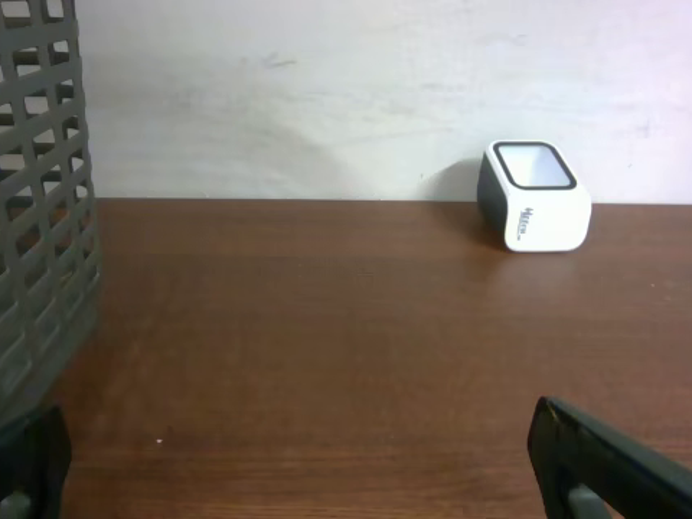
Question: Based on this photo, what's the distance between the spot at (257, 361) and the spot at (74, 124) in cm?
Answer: 21

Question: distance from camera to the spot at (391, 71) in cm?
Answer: 56

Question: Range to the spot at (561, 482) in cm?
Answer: 9

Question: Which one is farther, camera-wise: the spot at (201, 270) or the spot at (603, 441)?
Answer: spot at (201, 270)

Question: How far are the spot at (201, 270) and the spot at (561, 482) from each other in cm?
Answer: 42

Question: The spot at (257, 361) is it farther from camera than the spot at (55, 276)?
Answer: Yes

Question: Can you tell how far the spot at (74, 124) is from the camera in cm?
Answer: 30

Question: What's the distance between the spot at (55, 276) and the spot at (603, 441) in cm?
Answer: 31

